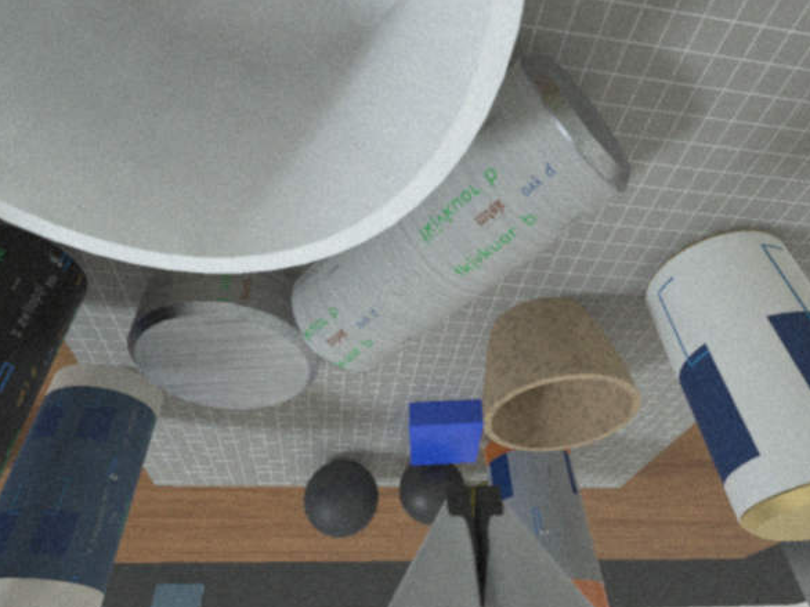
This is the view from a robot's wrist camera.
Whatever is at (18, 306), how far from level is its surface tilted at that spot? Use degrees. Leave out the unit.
90
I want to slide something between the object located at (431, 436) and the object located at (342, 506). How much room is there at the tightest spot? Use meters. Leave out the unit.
0.034
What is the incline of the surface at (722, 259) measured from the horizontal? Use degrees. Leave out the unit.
90
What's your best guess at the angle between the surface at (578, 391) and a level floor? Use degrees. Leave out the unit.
78
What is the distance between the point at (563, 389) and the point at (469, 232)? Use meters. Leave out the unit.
0.162
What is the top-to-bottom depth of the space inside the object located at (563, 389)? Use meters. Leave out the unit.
0.052
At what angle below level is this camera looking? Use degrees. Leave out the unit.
41
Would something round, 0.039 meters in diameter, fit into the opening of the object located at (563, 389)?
yep
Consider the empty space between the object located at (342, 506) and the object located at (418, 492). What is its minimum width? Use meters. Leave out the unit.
0.015
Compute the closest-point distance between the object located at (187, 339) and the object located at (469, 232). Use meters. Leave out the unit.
0.008
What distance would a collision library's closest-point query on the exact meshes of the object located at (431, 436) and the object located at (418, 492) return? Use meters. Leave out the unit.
0.005
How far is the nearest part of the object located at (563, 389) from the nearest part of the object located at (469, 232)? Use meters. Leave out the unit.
0.046
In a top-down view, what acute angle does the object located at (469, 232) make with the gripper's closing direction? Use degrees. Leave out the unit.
47
